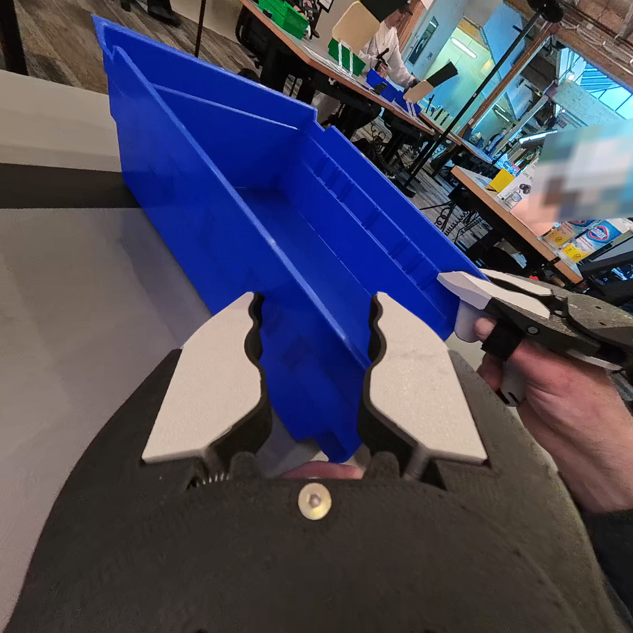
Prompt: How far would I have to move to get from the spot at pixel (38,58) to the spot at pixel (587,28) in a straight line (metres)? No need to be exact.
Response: 7.92 m

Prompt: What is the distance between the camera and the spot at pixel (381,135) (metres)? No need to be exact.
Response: 4.02 m

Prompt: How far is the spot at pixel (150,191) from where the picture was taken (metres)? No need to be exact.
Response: 0.20 m

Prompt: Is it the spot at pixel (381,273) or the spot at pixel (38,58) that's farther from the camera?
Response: The spot at pixel (38,58)

